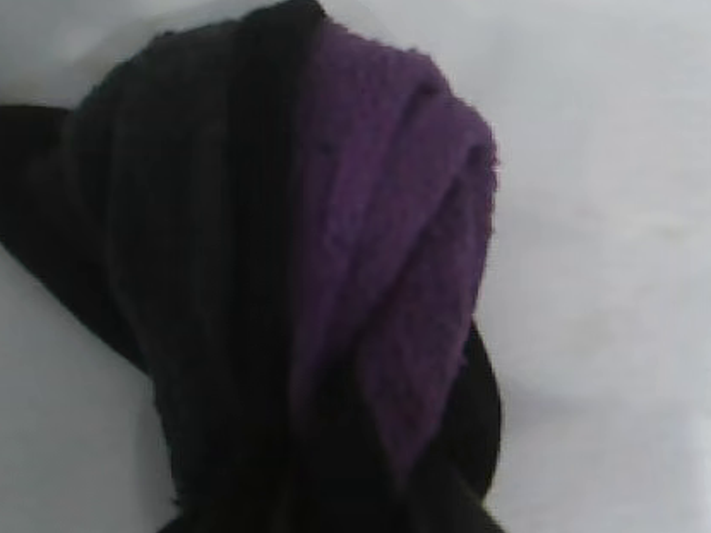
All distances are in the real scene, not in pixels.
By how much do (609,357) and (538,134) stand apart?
0.038m

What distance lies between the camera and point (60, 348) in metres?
0.149

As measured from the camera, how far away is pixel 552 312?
147mm

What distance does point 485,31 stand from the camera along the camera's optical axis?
0.146m

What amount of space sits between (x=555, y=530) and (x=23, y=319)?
0.315ft

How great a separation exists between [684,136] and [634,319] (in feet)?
0.102

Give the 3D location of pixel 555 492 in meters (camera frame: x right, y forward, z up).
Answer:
(0.033, 0.147, -0.037)

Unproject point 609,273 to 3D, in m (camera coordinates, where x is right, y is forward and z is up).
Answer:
(0.042, 0.147, -0.001)

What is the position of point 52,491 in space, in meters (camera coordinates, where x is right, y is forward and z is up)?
(-0.052, 0.149, -0.038)

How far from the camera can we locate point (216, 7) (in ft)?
0.482

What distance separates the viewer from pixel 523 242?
0.480 ft

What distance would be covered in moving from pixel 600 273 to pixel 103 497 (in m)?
0.091

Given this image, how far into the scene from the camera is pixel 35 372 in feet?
0.489

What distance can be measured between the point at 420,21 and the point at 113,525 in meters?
0.099

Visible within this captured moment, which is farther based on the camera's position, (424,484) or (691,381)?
(691,381)

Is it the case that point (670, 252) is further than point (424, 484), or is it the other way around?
point (670, 252)

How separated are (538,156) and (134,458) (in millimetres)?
85

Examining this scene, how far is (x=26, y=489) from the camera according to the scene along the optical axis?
5.86 inches

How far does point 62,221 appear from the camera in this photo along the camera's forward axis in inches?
5.44

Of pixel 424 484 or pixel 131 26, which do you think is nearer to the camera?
pixel 424 484

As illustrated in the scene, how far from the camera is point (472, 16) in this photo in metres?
0.146
